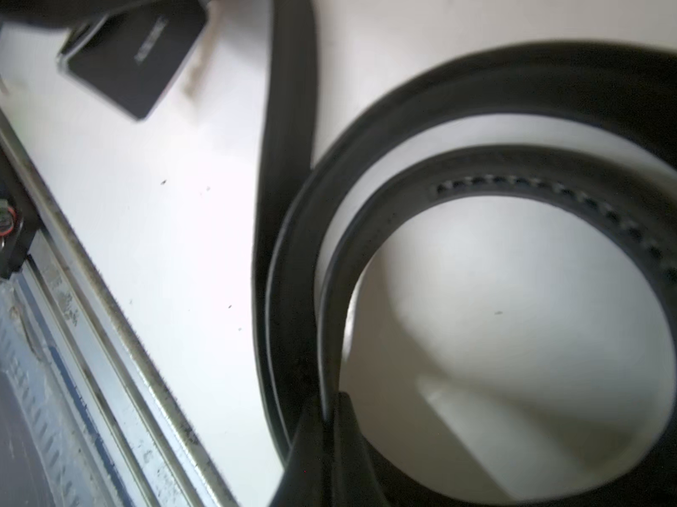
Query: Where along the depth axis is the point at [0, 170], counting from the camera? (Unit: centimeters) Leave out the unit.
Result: 22.8
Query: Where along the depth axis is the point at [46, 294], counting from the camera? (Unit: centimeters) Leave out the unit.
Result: 21.7
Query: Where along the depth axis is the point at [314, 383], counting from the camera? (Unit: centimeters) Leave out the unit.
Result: 11.9
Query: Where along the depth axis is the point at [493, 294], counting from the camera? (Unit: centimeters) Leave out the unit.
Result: 10.4
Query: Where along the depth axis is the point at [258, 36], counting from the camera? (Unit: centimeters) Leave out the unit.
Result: 13.7
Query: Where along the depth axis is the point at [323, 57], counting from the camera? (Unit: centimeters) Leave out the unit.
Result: 12.5
